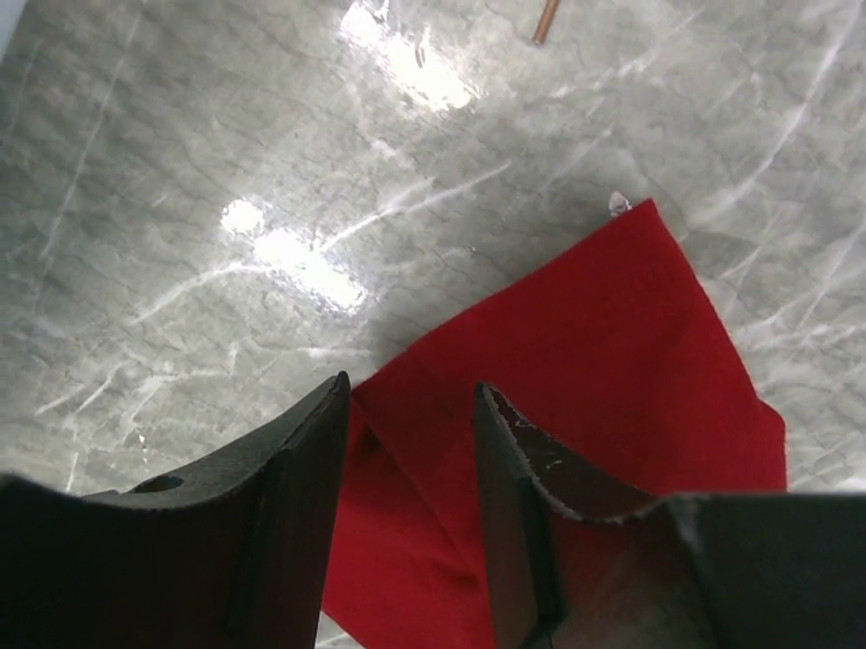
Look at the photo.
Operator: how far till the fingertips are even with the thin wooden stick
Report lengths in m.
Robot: ~0.067 meters.
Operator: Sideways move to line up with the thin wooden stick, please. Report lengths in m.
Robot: Right by 0.034 meters.
